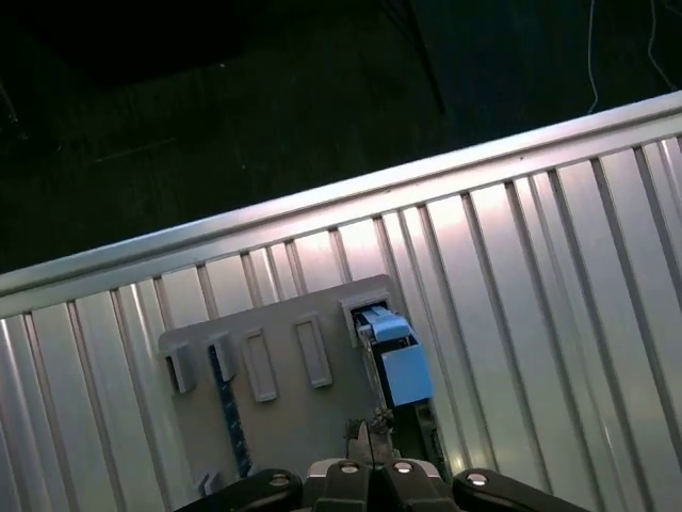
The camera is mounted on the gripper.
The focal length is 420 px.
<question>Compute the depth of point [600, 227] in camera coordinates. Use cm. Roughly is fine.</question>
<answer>36 centimeters</answer>
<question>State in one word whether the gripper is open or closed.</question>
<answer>Closed</answer>
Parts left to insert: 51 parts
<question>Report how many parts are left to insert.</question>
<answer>51 parts</answer>
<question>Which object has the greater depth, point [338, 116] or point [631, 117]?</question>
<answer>Point [338, 116]</answer>
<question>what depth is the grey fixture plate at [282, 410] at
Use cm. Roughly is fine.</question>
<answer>35 centimeters</answer>
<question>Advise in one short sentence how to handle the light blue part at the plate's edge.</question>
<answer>Grip it gently by its sides and avoid knocking the plate.</answer>
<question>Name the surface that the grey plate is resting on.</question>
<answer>A ridged silver metal surface</answer>
